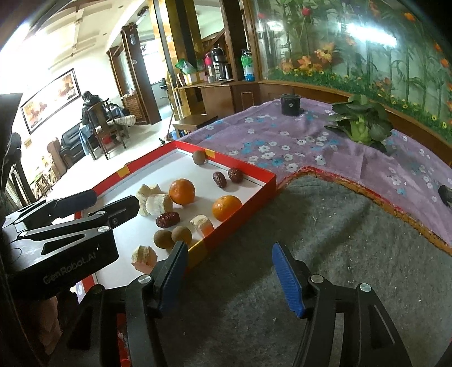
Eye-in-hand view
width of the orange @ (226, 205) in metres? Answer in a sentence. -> The estimated width of the orange @ (226, 205) is 0.032 meters.
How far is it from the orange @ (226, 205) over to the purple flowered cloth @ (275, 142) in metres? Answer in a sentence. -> Between the orange @ (226, 205) and the purple flowered cloth @ (275, 142), the distance is 0.226 meters.
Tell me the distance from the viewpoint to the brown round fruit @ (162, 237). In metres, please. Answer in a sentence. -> The brown round fruit @ (162, 237) sits 0.171 meters from the camera.
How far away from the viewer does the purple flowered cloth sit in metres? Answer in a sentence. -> The purple flowered cloth has a depth from the camera of 0.341 meters.
